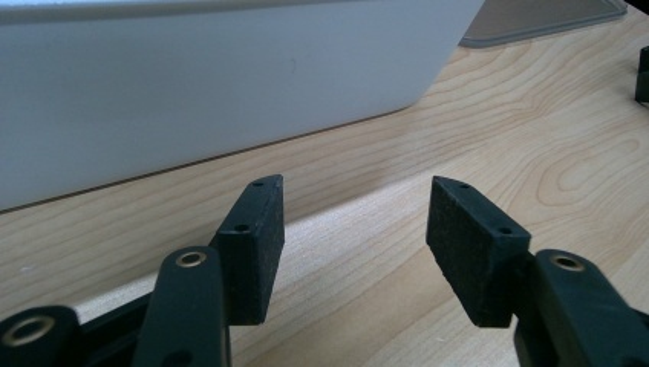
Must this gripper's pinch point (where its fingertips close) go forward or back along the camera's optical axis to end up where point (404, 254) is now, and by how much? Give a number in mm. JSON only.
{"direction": "forward", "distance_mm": 33}

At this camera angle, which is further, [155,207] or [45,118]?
[155,207]

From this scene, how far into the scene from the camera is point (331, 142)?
6.88 inches

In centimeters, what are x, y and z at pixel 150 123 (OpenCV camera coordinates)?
(-6.1, -2.1, 11.5)

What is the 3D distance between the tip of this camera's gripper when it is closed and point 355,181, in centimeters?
5.1

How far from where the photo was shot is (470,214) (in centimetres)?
7.9

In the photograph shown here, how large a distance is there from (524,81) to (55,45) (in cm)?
28.2

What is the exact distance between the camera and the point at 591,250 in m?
0.170

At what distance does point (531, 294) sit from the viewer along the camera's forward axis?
0.215 feet

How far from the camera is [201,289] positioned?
0.192 feet

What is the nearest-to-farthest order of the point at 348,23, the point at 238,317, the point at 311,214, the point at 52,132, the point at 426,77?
the point at 238,317 → the point at 52,132 → the point at 348,23 → the point at 311,214 → the point at 426,77

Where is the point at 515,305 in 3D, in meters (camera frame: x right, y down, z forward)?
(0.042, 0.027, 0.072)

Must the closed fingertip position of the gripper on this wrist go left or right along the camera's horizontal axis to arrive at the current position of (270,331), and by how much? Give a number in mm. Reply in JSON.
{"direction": "left", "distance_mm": 29}

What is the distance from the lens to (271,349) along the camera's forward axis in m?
0.114

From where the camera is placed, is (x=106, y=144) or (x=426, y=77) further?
(x=426, y=77)

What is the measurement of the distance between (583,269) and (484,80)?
0.698ft

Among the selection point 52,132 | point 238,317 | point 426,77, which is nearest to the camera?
point 238,317

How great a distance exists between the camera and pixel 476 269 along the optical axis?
0.248 ft

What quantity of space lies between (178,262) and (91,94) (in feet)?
0.206

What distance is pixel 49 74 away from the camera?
3.33 inches

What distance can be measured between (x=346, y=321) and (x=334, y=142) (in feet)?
0.293

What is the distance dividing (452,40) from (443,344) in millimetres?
140

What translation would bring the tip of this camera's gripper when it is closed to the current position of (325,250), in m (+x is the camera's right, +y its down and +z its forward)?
(-0.009, 0.020, 0.026)

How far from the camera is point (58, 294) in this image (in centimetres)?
11.0

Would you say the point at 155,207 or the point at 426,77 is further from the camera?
the point at 426,77

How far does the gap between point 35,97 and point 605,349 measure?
0.132m

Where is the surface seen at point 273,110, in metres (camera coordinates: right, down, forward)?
(-0.022, -0.032, 0.144)
